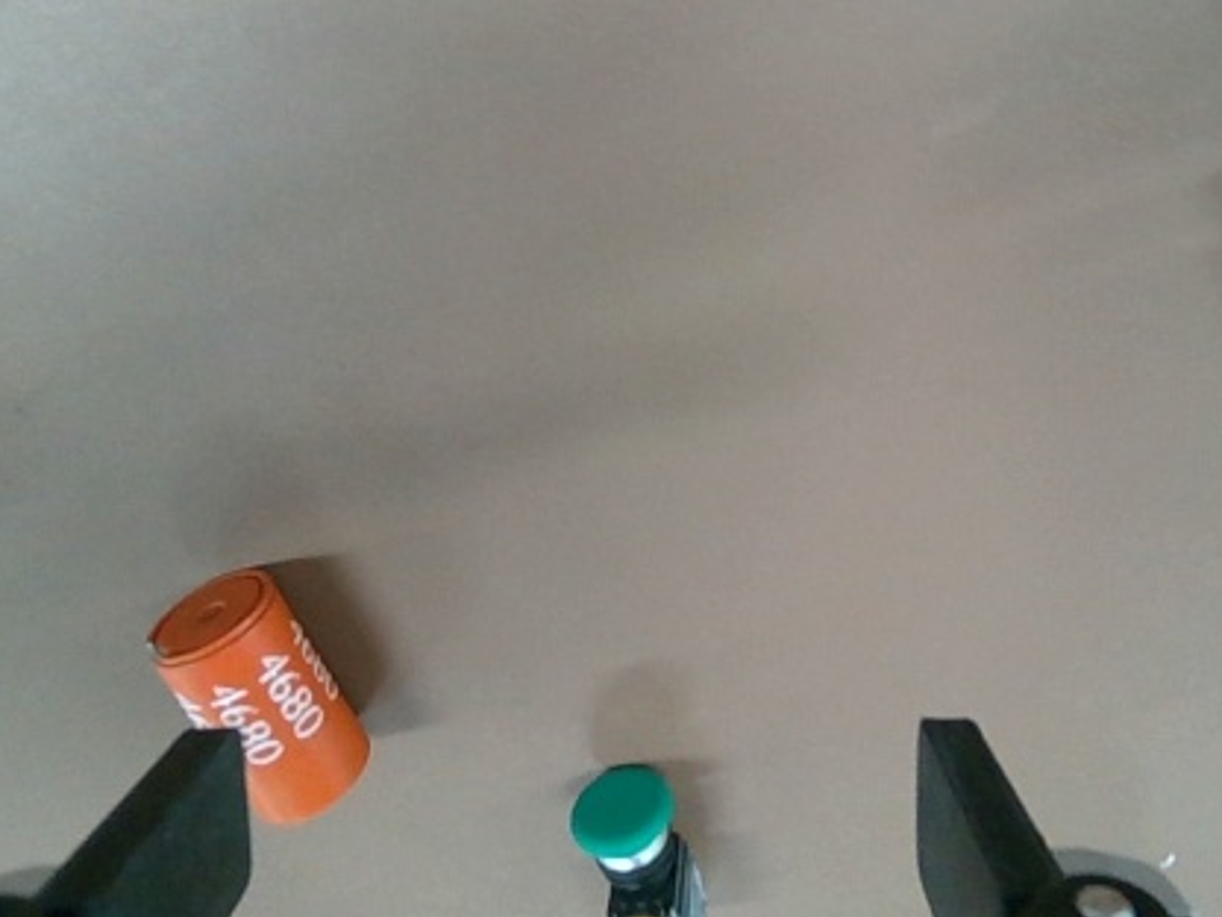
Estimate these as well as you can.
Question: Which way, up or down in the image, would the green button have to slide to end up at the orange cylinder?
A: down
B: up
Answer: B

Question: Someone wants to drag the green button to the orange cylinder. Do they drag it right or left in the picture?
A: right
B: left
Answer: B

Question: Based on the image, is the green button less than 0.02 m across?
A: Yes
B: No
Answer: B

